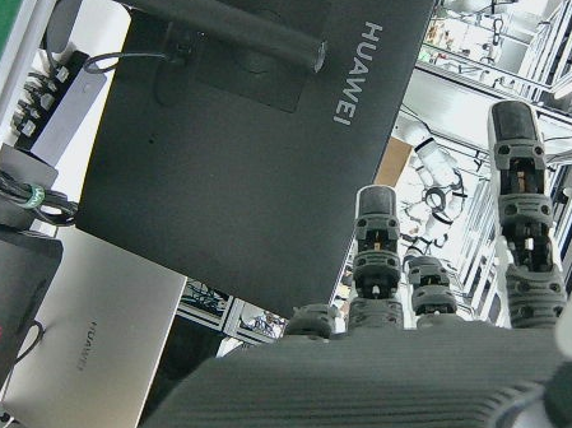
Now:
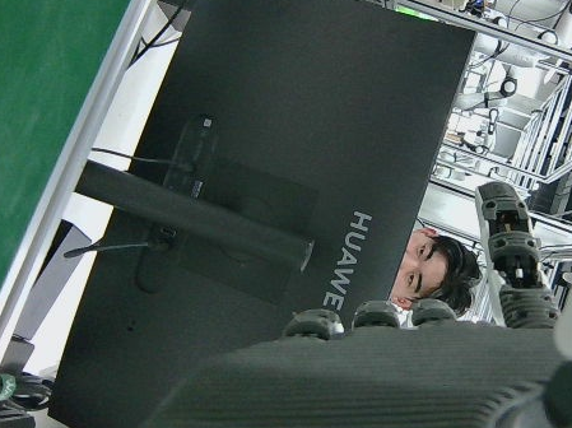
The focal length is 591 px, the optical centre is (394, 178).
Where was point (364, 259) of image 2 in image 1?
[376, 68]
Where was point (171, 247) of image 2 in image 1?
[187, 63]
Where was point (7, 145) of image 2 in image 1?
out of view
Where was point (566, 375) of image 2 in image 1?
on the gripper
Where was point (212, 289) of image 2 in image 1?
[228, 101]
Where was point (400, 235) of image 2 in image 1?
[410, 44]
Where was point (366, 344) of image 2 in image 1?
on the gripper
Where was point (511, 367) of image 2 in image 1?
on the gripper
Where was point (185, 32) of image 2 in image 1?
out of view
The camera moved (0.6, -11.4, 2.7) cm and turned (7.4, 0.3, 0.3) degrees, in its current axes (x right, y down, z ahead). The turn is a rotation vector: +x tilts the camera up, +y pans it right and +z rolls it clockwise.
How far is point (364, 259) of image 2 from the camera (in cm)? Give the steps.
Match in image 1: (376, 68)
Lens distortion: small
Without the rotation = (376, 68) rotated by (-7.4, -0.3, -0.3) degrees = (373, 146)
Shift in y = 146 - 259 = -113 px
Pixels from centre = 146 - 178 = -32 px
Depth = (focal length * move down - pixels from centre * move ahead) / shift = (591 * (-11.4) - (-32) * 2.7) / (-113) = (-6737.4 - (-86.4)) / (-113) = -6651 / (-113) = 58.9 cm
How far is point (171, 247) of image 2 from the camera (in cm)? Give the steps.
Match in image 1: (187, 63)
Lens distortion: small
Without the rotation = (187, 63) rotated by (-7.4, -0.3, -0.3) degrees = (187, 142)
Shift in y = 142 - 247 = -105 px
Pixels from centre = 142 - 178 = -36 px
Depth = (focal length * move down - pixels from centre * move ahead) / shift = (591 * (-11.4) - (-36) * 2.7) / (-105) = (-6737.4 - (-97.2)) / (-105) = -6640.2 / (-105) = 63.2 cm
